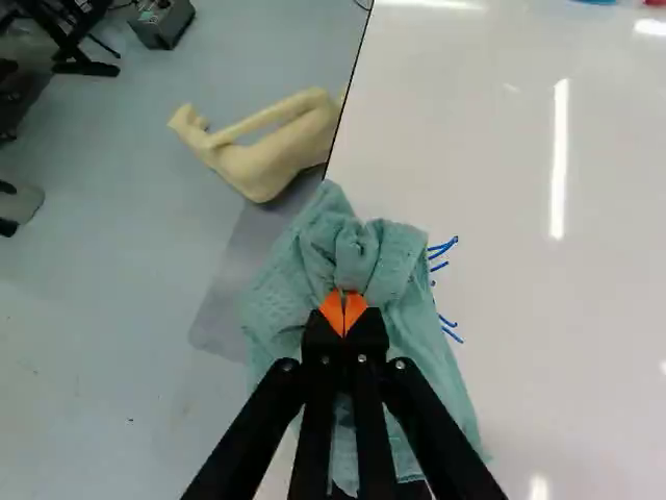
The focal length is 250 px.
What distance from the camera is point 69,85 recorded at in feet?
5.047

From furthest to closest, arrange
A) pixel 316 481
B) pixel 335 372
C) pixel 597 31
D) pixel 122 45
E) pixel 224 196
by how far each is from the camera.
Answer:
pixel 122 45
pixel 224 196
pixel 597 31
pixel 335 372
pixel 316 481

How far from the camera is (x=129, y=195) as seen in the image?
3.985 ft

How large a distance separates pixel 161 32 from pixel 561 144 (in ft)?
7.075

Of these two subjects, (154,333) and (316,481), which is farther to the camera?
(154,333)

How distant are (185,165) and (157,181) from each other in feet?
0.525

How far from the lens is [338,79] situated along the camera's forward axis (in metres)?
1.263

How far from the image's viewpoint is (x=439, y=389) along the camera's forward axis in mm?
160

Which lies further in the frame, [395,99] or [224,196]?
[224,196]

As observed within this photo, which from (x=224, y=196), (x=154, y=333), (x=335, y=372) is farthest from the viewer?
(x=224, y=196)

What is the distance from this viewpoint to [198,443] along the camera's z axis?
87.2 centimetres

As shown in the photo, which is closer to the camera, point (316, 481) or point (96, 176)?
point (316, 481)

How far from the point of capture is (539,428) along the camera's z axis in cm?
16.0

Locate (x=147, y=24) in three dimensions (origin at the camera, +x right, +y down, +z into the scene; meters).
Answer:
(-1.163, -1.394, 1.404)

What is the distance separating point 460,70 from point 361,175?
0.164m

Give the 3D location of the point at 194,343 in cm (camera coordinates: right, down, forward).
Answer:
(-58.8, 32.9, 97.3)

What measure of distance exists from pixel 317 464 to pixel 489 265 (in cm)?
17.9

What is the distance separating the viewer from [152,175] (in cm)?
123.6

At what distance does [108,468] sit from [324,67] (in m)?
1.992

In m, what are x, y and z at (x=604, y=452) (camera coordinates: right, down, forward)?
(0.170, 0.126, 0.152)

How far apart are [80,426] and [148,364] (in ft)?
1.147

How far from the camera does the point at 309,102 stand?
87.7 cm

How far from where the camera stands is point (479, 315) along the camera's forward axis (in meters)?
0.184
